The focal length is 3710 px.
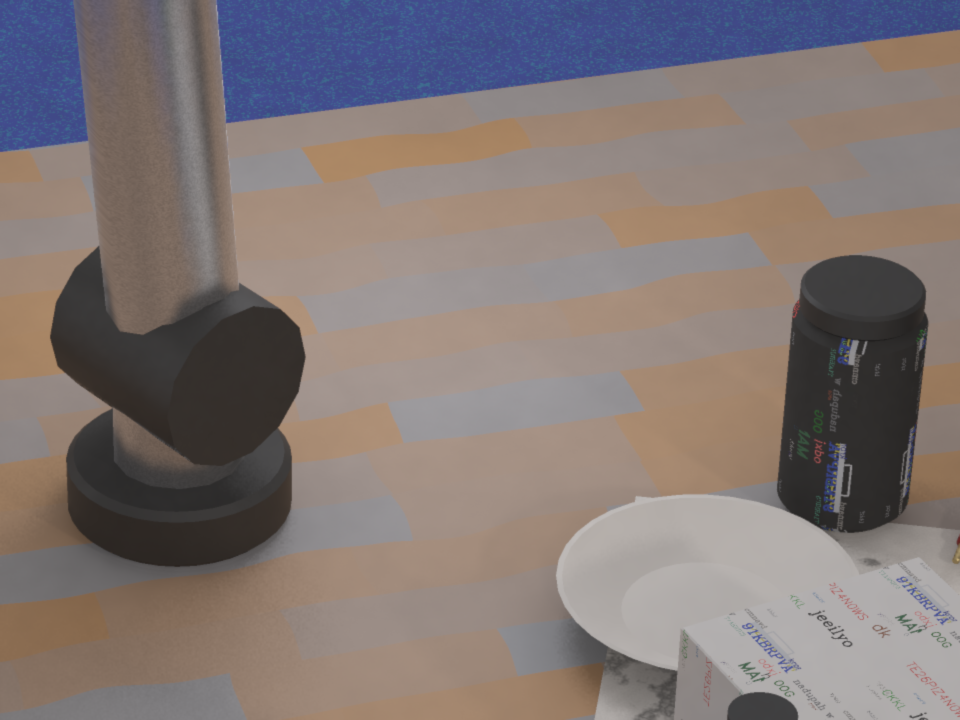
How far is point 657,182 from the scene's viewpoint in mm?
2290

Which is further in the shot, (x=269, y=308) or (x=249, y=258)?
(x=249, y=258)

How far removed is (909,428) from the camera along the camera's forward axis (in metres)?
1.951

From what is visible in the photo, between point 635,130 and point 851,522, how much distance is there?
0.456 metres

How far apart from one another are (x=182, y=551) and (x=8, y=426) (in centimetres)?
16.8

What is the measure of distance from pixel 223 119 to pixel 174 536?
0.228 meters

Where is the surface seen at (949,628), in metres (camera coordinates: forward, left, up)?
(1.762, -0.223, -0.128)

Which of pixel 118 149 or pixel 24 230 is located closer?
pixel 118 149

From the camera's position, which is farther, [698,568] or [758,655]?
[698,568]

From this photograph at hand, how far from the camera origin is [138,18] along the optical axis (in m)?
1.772

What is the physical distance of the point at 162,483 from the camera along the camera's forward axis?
76.08 inches

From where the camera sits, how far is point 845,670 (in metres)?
1.731

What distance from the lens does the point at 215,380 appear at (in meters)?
1.883

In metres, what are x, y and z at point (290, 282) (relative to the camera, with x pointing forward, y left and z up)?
(2.177, 0.111, 0.046)

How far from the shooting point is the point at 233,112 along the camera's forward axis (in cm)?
397.8

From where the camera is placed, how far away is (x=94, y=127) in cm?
182.6

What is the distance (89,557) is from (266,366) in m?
0.141

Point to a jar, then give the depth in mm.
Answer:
(852, 393), 1922 mm
